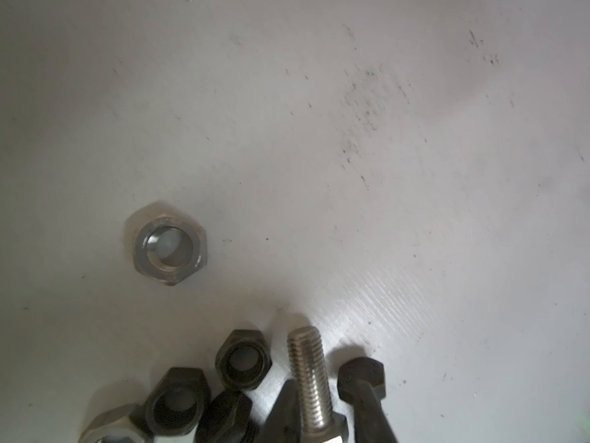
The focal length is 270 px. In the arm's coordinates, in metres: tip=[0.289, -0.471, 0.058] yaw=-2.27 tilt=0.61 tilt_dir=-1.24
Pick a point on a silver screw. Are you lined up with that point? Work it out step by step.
Silver screw: at (312, 393)
Spot straight below the gripper: (311, 373)
Offset right in the image ≈ 0.000 m
Offset up in the image ≈ -0.008 m
Image right, in the arm's axes = (cos(yaw), sin(yaw)) = (cos(-2.27), sin(-2.27)) = (-0.644, -0.765)
Image up, in the arm's axes = (-sin(yaw), cos(yaw)) = (0.765, -0.644)
Move = offset right × image right + offset up × image up = 0.000 × (-0.644, -0.765) + (-0.008) × (0.765, -0.644) = (-0.006, 0.005) m
Goal = tip + move = (0.289, -0.471) + (-0.006, 0.005) = (0.283, -0.466) m
Length of the move = √((-0.006)² + 0.005²) = 0.008 m
Lined up (within 0.02 m)? 0.008 < 0.02, so yes
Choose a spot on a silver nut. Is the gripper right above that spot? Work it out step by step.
Silver nut: at (169, 244)
Spot straight below the gripper: (311, 373)
Offset right in the image ≈ -0.055 m
Offset up in the image ≈ 0.050 m
Image right, in the arm's axes = (cos(yaw), sin(yaw)) = (cos(-2.27), sin(-2.27)) = (-0.644, -0.765)
Image up, in the arm's axes = (-sin(yaw), cos(yaw)) = (0.765, -0.644)
Move = offset right × image right + offset up × image up = -0.055 × (-0.644, -0.765) + 0.050 × (0.765, -0.644) = (0.074, 0.010) m
Goal = tip + move = (0.289, -0.471) + (0.074, 0.010) = (0.363, -0.461) m
Length of the move = √(0.074² + 0.010²) = 0.075 m
Lined up (within 0.02 m)? 0.075 ≥ 0.02, so no
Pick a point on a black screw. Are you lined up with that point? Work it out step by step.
Black screw: at (222, 428)
Spot straight below the gripper: (311, 373)
Offset right in the image ≈ -0.035 m
Offset up in the image ≈ -0.014 m
Image right, in the arm's axes = (cos(yaw), sin(yaw)) = (cos(-2.27), sin(-2.27)) = (-0.644, -0.765)
Image up, in the arm's axes = (-sin(yaw), cos(yaw)) = (0.765, -0.644)
Move = offset right × image right + offset up × image up = -0.035 × (-0.644, -0.765) + (-0.014) × (0.765, -0.644) = (0.012, 0.036) m
Goal = tip + move = (0.289, -0.471) + (0.012, 0.036) = (0.301, -0.435) m
Length of the move = √(0.012² + 0.036²) = 0.038 m
Lined up (within 0.02 m)? 0.038 ≥ 0.02, so no
